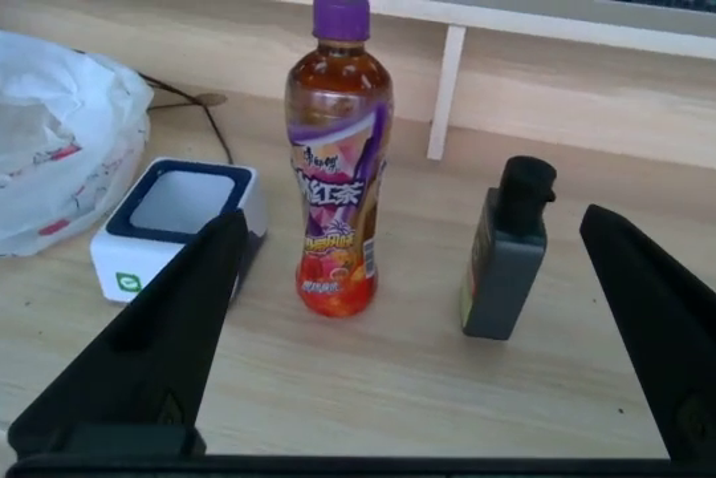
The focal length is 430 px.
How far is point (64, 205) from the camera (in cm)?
36.3
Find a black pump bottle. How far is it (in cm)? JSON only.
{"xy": [505, 259], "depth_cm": 27.3}
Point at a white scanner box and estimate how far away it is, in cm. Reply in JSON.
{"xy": [175, 227], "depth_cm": 31.0}
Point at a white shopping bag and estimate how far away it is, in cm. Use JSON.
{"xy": [29, 133], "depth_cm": 49.3}
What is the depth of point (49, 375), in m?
0.280
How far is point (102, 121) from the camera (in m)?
0.462
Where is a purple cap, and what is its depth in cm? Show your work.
Position in the image: (342, 20)
Edge pixels: (313, 20), (369, 20)
Size in pixels = 369 - 313 = 56 px
True size ≈ 2.8 cm
Distance = focal length * true size / size in pixels = 430 * 2.8 / 56 = 21.5 cm
